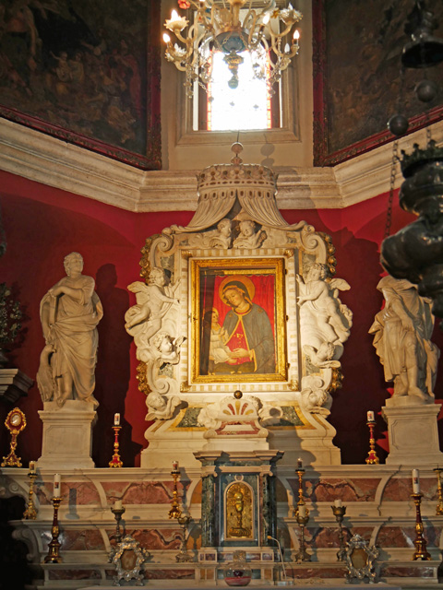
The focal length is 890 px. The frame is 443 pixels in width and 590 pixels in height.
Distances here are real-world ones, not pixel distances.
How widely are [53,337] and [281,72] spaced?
15.4ft

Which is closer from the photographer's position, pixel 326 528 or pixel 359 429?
pixel 326 528

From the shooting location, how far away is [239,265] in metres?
9.74

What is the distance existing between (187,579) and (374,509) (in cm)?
180

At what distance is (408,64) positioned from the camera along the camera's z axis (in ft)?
14.6

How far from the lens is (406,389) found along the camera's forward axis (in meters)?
8.80

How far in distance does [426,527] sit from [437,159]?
4733 millimetres

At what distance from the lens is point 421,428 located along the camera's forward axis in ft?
28.2

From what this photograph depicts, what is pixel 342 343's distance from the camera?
972 cm

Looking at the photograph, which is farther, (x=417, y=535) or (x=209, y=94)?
(x=209, y=94)

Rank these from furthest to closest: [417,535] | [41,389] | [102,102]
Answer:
[102,102]
[41,389]
[417,535]

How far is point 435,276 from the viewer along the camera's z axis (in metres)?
3.91

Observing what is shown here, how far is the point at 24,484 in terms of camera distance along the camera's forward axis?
8.49 metres

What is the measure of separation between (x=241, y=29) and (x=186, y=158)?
2297 millimetres

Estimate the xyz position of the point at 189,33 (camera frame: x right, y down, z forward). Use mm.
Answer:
(-355, -2914, 9961)

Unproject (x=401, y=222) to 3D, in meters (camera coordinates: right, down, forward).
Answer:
(2.02, -0.81, 10.00)

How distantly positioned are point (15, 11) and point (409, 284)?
5.42 metres

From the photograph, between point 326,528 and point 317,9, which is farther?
point 317,9

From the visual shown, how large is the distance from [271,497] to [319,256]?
3018 mm

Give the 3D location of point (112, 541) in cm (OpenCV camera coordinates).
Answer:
(-98, 222, 804)

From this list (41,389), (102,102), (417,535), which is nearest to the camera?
(417,535)

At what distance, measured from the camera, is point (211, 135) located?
11281 millimetres

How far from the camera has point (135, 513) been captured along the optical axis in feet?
27.1
